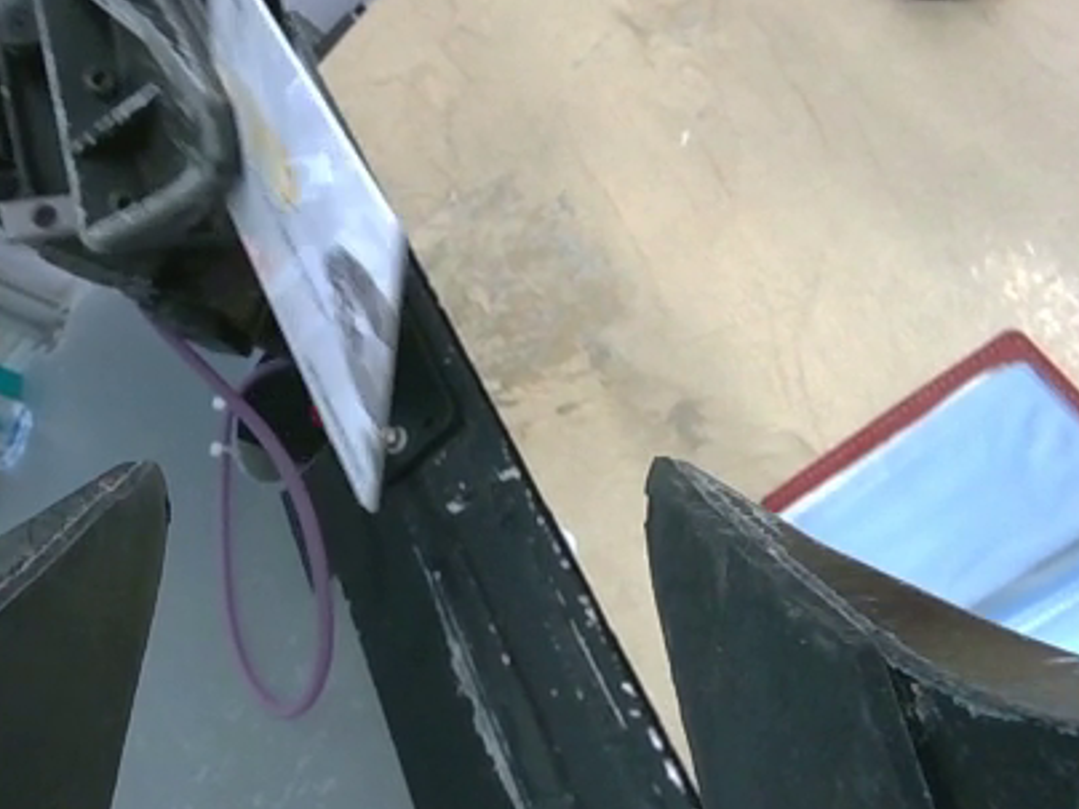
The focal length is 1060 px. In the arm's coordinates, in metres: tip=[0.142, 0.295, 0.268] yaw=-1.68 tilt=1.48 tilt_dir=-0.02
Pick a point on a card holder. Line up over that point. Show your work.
Card holder: at (1056, 489)
Spot straight below the gripper: (974, 755)
Gap right in the image ≈ 0.045 m
Gap up in the image ≈ 0.066 m
Image right, in the arm's axes = (cos(yaw), sin(yaw)) = (cos(-1.68), sin(-1.68)) = (-0.109, -0.994)
Image up, in the arm's axes = (-sin(yaw), cos(yaw)) = (0.994, -0.109)
Move = gap right × image right + gap up × image up = 0.045 × (-0.109, -0.994) + 0.066 × (0.994, -0.109) = (0.061, -0.052) m
Goal = tip + move = (0.142, 0.295) + (0.061, -0.052) = (0.203, 0.243) m
Distance to move = √(0.061² + (-0.052)²) = 0.080 m
Lined up already (within 0.02 m)? 0.080 ≥ 0.02, so no
